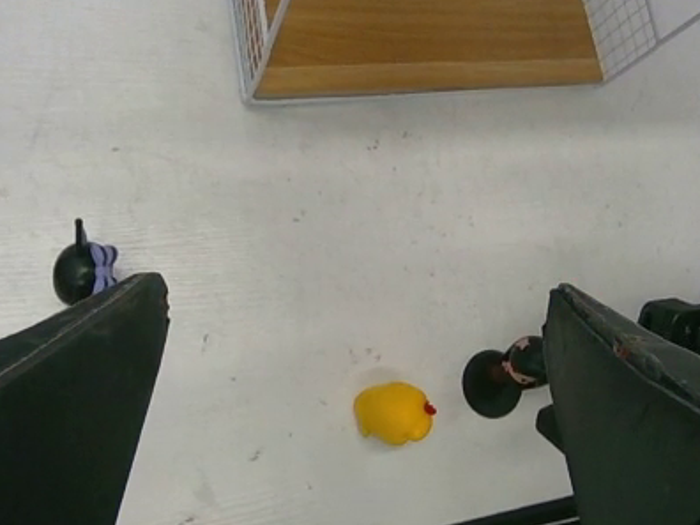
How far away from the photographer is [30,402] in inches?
3.80

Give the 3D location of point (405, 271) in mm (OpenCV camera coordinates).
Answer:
(39, 6, 492)

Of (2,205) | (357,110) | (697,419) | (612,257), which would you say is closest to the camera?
(697,419)

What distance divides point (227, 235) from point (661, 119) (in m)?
0.385

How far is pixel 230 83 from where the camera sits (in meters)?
0.479

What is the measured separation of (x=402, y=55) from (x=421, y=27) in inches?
1.21

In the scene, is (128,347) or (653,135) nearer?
(128,347)

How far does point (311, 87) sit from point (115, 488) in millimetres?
388

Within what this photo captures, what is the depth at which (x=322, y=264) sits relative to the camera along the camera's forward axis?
18.71 inches

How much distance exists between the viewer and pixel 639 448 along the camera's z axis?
0.095 metres

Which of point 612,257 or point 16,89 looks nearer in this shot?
point 16,89

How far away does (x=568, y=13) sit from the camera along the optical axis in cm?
55.6

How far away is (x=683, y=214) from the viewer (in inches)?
22.40

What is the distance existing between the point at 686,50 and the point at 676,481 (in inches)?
24.57

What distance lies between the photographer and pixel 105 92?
1.486 feet

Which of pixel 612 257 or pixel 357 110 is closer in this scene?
pixel 357 110

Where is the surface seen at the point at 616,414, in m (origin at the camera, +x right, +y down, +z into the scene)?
(0.040, 0.023, 0.104)

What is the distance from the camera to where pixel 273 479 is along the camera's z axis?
443 mm

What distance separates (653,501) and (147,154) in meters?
0.415

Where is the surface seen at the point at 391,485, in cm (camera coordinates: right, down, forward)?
(2.8, 14.5, 46.4)

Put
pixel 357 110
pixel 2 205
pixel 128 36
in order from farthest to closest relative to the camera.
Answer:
1. pixel 357 110
2. pixel 128 36
3. pixel 2 205

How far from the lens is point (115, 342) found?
12.5 cm

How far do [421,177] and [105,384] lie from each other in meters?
0.406
